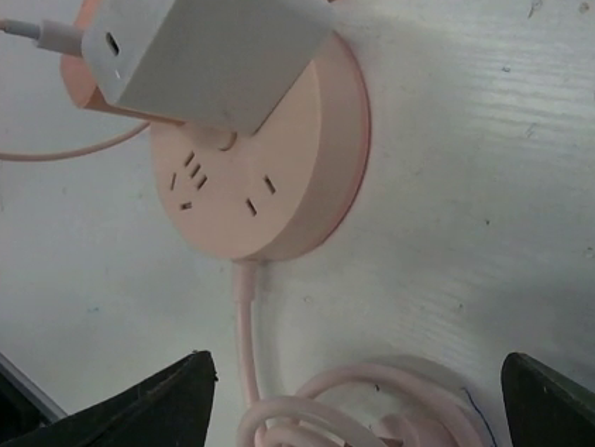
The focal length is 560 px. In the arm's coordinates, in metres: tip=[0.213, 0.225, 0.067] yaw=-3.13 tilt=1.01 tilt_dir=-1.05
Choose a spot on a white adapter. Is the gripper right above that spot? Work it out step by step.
White adapter: pixel (202, 38)
Going straight down, the gripper lands at: (457, 346)
Offset right in the picture ≈ -0.039 m
Offset up in the picture ≈ 0.090 m
Picture right, in the arm's axes = (cos(yaw), sin(yaw)) = (cos(-3.13), sin(-3.13)) = (-1.000, -0.012)
Picture up, in the arm's axes = (-sin(yaw), cos(yaw)) = (0.012, -1.000)
Move = offset right · picture right + offset up · picture up = -0.039 · (-1.000, -0.012) + 0.090 · (0.012, -1.000) = (0.040, -0.090) m
Goal = tip + move = (0.213, 0.225) + (0.040, -0.090) = (0.253, 0.135) m
Distance to move = √(0.040² + (-0.090)²) = 0.098 m
Lined up (within 0.02 m)? 0.098 ≥ 0.02, so no
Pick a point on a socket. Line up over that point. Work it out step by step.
Socket: pixel (261, 196)
Going straight down, the gripper lands at: (457, 346)
Offset right in the picture ≈ -0.064 m
Offset up in the picture ≈ 0.054 m
Picture right, in the arm's axes = (cos(yaw), sin(yaw)) = (cos(-3.13), sin(-3.13)) = (-1.000, -0.012)
Picture up, in the arm's axes = (-sin(yaw), cos(yaw)) = (0.012, -1.000)
Move = offset right · picture right + offset up · picture up = -0.064 · (-1.000, -0.012) + 0.054 · (0.012, -1.000) = (0.065, -0.053) m
Goal = tip + move = (0.213, 0.225) + (0.065, -0.053) = (0.278, 0.172) m
Distance to move = √(0.065² + (-0.053)²) = 0.084 m
Lined up to begin with (within 0.02 m)? 0.084 ≥ 0.02, so no
